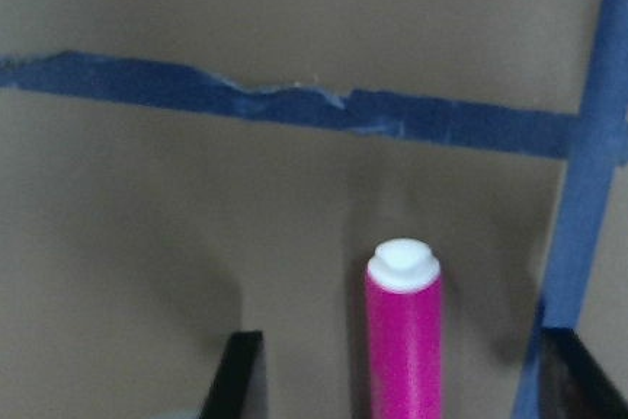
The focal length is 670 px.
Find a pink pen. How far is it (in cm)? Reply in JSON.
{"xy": [403, 271], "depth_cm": 14.0}
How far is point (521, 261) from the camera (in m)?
0.146
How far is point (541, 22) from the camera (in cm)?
13.1
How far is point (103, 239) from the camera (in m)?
0.150
